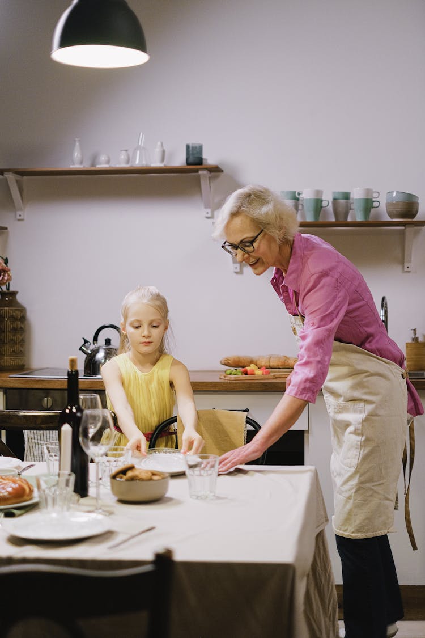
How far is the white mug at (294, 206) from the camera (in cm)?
331.1
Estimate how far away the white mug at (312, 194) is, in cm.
325.6
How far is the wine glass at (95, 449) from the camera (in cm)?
148.3
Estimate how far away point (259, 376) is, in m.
3.045
